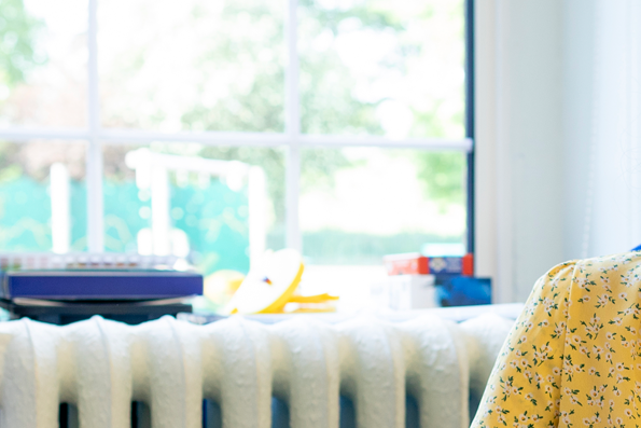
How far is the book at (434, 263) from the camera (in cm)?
154.2
